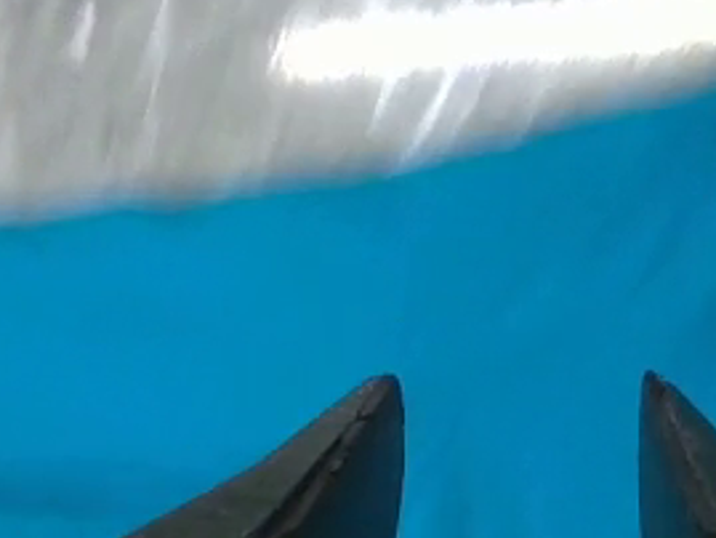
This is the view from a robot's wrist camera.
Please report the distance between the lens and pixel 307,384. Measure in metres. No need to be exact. 0.29m
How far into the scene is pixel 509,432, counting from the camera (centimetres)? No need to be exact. 26cm
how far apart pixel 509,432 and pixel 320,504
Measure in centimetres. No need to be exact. 16cm
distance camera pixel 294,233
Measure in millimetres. 283mm
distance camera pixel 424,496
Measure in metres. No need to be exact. 0.28m
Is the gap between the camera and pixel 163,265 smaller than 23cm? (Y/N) N
